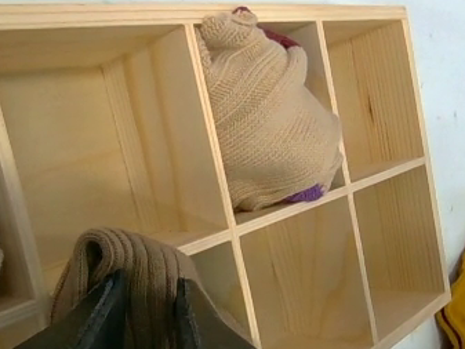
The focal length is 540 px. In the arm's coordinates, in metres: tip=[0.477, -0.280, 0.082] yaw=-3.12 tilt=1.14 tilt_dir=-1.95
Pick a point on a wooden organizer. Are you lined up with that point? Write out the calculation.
Wooden organizer: pixel (77, 104)
Where the gripper would land if lowered vertically: (147, 289)
Error right in the image ≈ 0.012 m (as if seen from straight overhead; perspective puts the point's pixel left of the landing spot)
Error up in the image ≈ 0.072 m
Image right, in the arm's axes = (cos(yaw), sin(yaw)) = (cos(-3.12), sin(-3.12)) = (-1.000, -0.022)
Image up, in the arm's axes = (-sin(yaw), cos(yaw)) = (0.022, -1.000)
Move = error right × image right + error up × image up = 0.012 × (-1.000, -0.022) + 0.072 × (0.022, -1.000) = (-0.010, -0.072) m
Target = tip + move = (0.477, -0.280) + (-0.010, -0.072) = (0.467, -0.352) m
Distance to move = √((-0.010)² + (-0.072)²) = 0.073 m
Lined up (within 0.02 m)? 0.073 ≥ 0.02, so no
